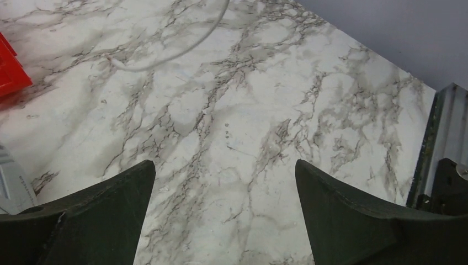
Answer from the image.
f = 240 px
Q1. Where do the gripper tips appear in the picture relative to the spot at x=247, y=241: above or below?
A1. Above.

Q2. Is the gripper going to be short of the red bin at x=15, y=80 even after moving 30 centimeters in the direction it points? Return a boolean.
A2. False

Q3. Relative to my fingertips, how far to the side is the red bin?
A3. 24.1 centimeters to the left.

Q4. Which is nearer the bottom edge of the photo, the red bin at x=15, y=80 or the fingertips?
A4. The fingertips.

